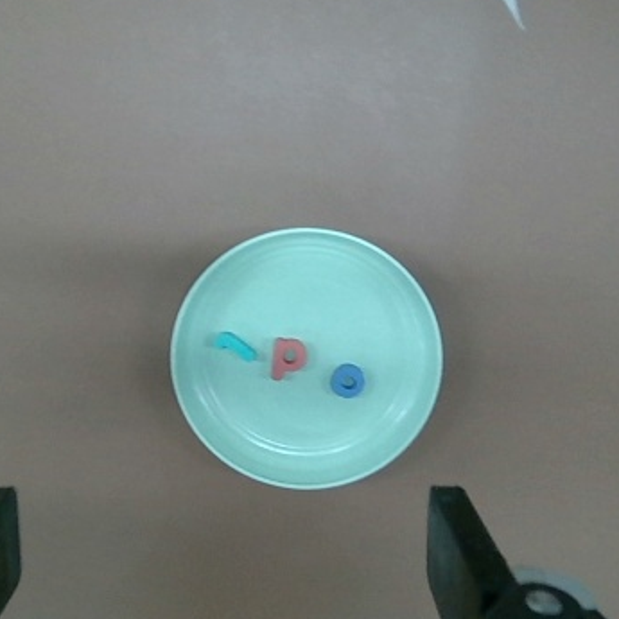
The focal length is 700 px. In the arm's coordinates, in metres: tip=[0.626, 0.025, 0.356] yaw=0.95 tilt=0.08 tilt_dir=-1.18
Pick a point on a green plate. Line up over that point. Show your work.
Green plate: at (325, 289)
Where the gripper would land: (275, 251)
Error right in the picture ≈ 0.037 m
Error up in the picture ≈ -0.030 m
Picture right, in the arm's axes = (cos(yaw), sin(yaw)) = (cos(0.95), sin(0.95)) = (0.582, 0.813)
Picture up, in the arm's axes = (-sin(yaw), cos(yaw)) = (-0.813, 0.582)
Move = error right * picture right + error up * picture up = 0.037 * (0.582, 0.813) + (-0.030) * (-0.813, 0.582) = (0.046, 0.013) m
Goal = tip + move = (0.626, 0.025) + (0.046, 0.013) = (0.672, 0.038) m
Length of the move = sqrt(0.046^2 + 0.013^2) = 0.048 m
Already lined up (within 0.02 m)? 0.048 >= 0.02, so no
